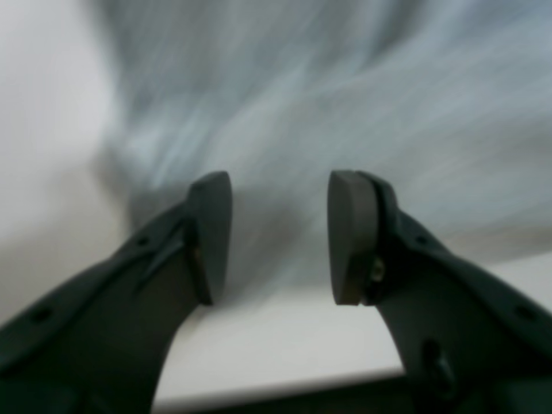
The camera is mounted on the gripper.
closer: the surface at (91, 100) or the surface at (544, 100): The surface at (544, 100).
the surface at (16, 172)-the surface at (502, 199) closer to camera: The surface at (502, 199).
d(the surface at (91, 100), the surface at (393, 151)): 6.5 inches.
